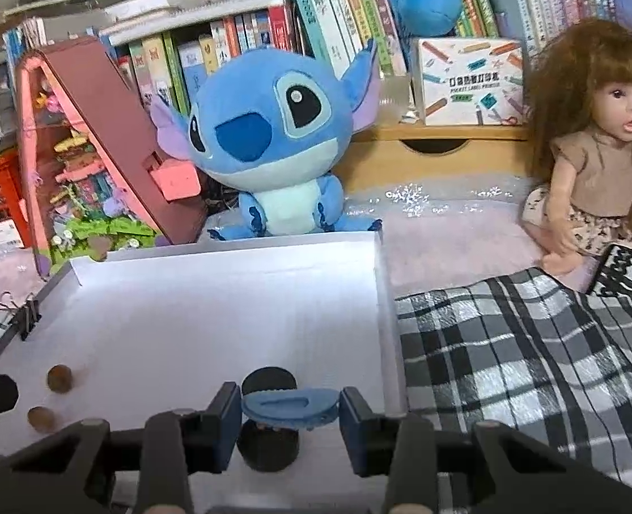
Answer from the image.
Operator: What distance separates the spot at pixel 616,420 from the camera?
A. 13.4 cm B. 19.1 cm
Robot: B. 19.1 cm
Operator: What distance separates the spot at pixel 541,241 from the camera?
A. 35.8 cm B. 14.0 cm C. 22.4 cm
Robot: A. 35.8 cm
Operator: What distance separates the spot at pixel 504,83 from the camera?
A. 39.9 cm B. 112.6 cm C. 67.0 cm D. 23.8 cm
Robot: A. 39.9 cm
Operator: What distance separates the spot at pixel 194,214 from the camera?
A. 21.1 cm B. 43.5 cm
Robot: B. 43.5 cm
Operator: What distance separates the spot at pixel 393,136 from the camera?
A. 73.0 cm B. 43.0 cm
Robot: B. 43.0 cm
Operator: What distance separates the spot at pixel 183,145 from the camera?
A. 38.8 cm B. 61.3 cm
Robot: A. 38.8 cm
